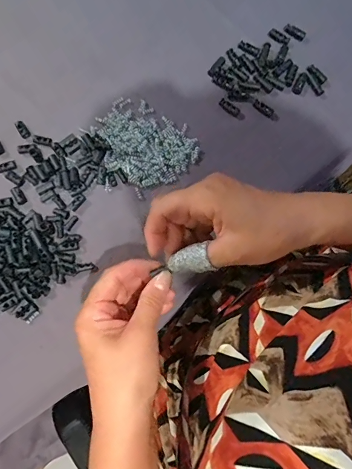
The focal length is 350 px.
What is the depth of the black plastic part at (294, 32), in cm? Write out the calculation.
Edges: (285, 26), (304, 38)
Actual size ≈ 2.7 cm
Apparent size = sqrt((304 - 285)^2 + (38 - 26)^2) = 22 px
Depth = focal length * actual size / apparent size = 350 * 2.7 / 22 = 43.0 cm
